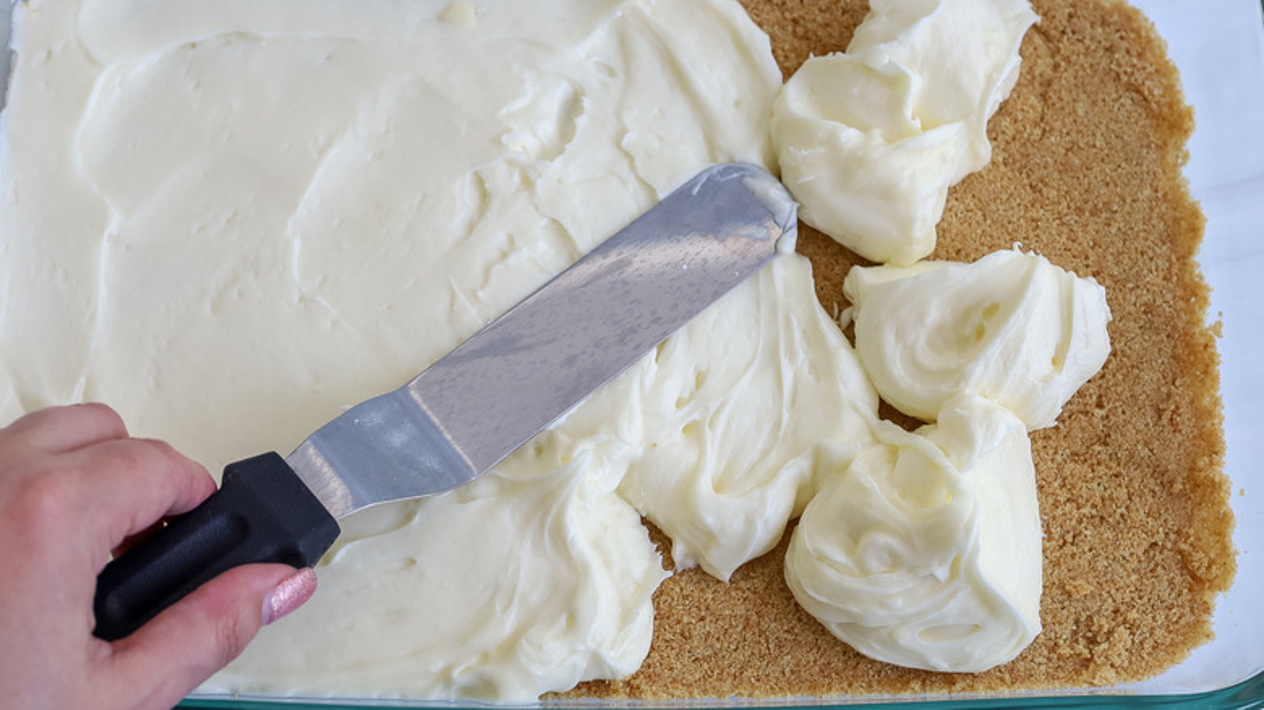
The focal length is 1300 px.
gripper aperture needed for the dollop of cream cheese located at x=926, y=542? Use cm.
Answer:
approx. 7.6 cm
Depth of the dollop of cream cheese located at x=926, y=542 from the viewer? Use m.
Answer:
approx. 0.372 m
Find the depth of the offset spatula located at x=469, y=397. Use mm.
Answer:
approx. 378 mm
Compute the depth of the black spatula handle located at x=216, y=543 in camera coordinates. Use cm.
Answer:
approx. 32.5 cm
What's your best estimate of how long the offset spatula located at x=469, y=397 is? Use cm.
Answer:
approx. 23.8 cm
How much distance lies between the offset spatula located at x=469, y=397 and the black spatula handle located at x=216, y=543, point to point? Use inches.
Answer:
approx. 3.3 in
